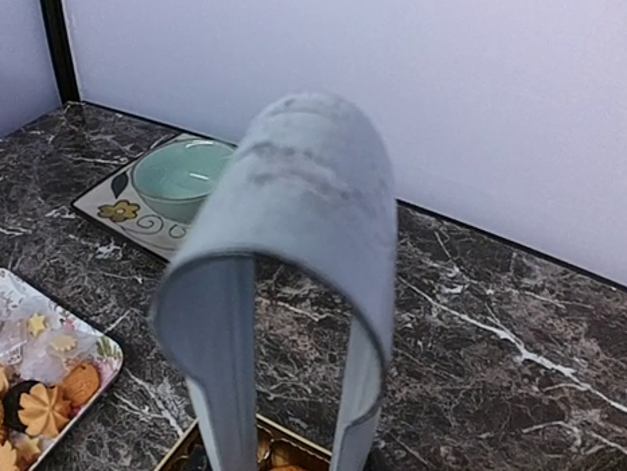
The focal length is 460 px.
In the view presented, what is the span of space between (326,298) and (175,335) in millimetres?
370

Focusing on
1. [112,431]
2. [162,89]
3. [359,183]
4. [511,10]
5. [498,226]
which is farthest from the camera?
[162,89]

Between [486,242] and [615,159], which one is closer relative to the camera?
[615,159]

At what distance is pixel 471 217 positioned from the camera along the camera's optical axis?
54.1 centimetres

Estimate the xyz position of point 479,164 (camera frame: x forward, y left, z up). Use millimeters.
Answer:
(499, -190, 80)

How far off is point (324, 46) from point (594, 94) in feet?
1.003

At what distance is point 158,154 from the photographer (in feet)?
1.594

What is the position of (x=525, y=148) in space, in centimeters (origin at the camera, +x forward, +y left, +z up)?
(46.2, -23.2, 9.4)

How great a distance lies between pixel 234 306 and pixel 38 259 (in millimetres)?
468

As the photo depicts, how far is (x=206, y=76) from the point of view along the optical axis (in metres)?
0.621

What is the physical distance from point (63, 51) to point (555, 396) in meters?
0.918

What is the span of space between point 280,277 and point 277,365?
10.2cm

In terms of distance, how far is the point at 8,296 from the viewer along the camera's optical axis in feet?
1.272

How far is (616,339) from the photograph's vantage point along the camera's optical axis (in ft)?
1.303

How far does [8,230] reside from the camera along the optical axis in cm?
47.6

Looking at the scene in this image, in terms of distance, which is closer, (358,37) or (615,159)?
(615,159)

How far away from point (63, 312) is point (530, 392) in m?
0.420

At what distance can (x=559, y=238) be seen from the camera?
1.625ft

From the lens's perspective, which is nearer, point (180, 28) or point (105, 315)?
point (105, 315)

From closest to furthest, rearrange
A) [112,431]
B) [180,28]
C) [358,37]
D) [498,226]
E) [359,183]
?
[359,183] → [112,431] → [358,37] → [498,226] → [180,28]

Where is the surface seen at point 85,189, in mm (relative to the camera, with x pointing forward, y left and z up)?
(544, 294, 60)

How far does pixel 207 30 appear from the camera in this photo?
0.575m

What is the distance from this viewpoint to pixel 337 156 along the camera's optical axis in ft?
0.235
